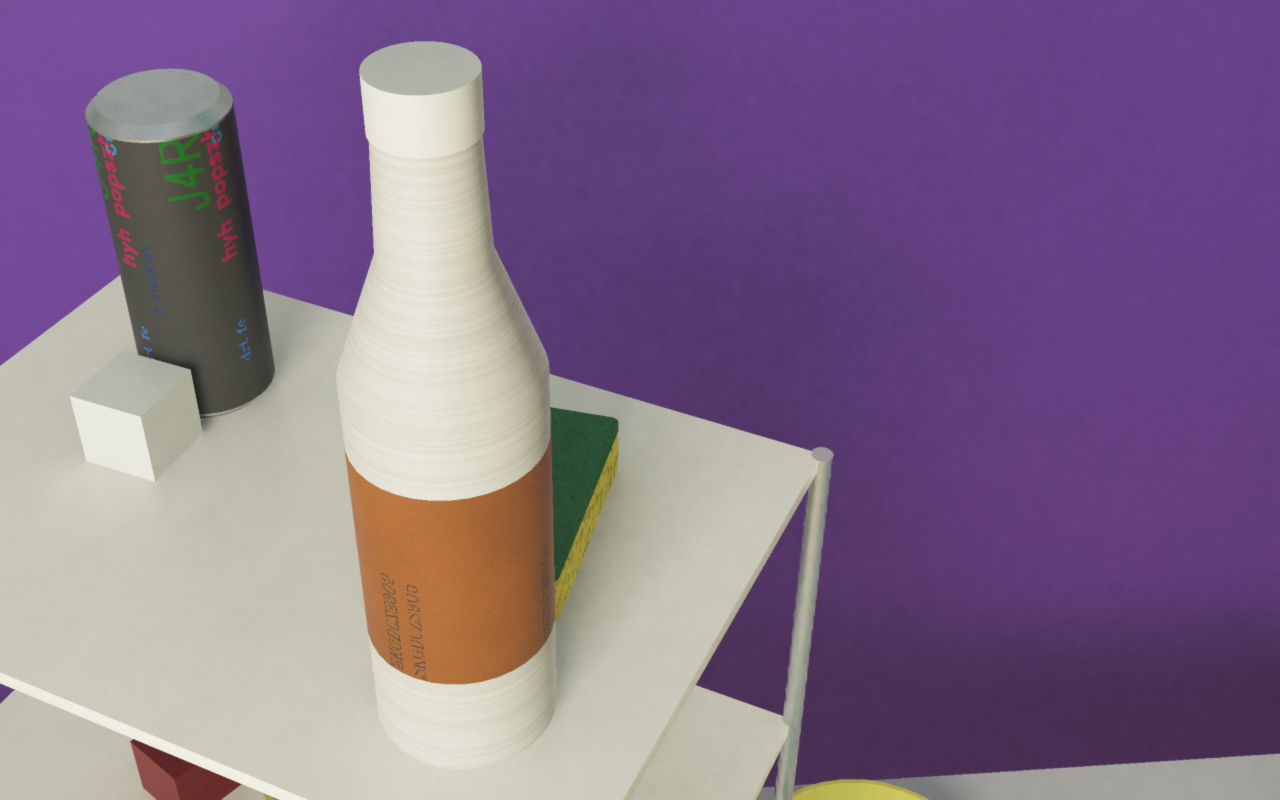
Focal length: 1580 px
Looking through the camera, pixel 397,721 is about 50.6 centimeters away.
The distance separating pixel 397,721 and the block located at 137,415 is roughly 17.4 centimeters.
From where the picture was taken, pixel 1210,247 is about 119.1 centimeters away.
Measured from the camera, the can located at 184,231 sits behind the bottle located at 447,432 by 16.7 centimeters.
